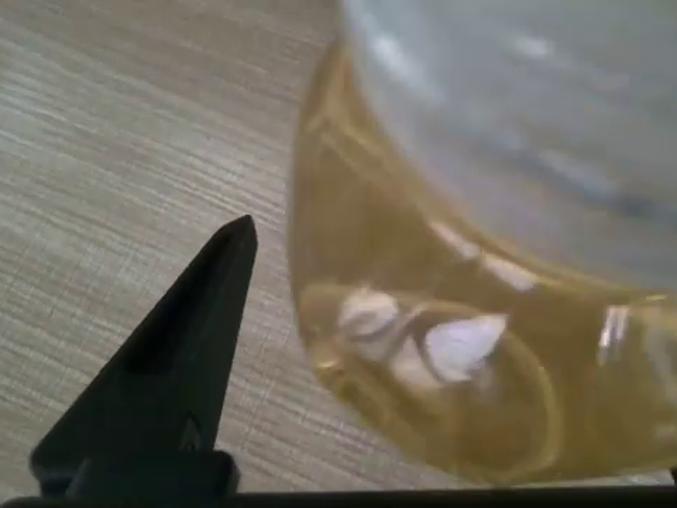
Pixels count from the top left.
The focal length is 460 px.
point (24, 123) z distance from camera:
23 centimeters
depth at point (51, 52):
24 centimeters
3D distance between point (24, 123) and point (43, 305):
9 centimeters
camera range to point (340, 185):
19 centimeters
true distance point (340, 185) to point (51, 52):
16 centimeters
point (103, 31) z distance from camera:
24 centimeters
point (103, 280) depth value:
20 centimeters
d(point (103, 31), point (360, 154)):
15 centimeters
